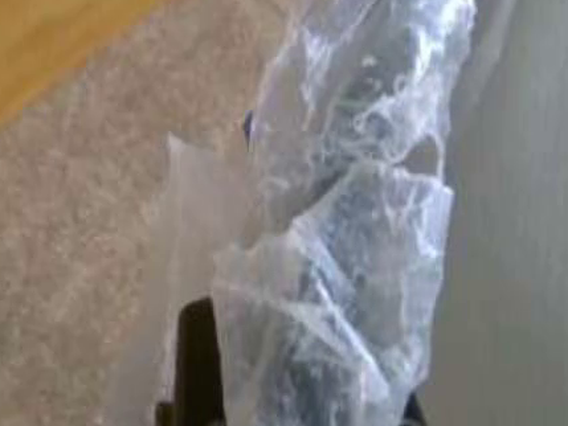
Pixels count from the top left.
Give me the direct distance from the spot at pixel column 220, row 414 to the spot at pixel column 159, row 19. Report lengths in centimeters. About 44.9 cm
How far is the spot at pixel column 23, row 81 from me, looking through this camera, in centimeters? About 41.4 cm
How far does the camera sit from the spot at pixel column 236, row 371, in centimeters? About 10.1 cm
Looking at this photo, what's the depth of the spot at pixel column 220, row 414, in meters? About 0.108 m
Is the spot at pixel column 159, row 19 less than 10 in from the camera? No
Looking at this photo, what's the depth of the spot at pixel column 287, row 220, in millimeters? About 105 mm
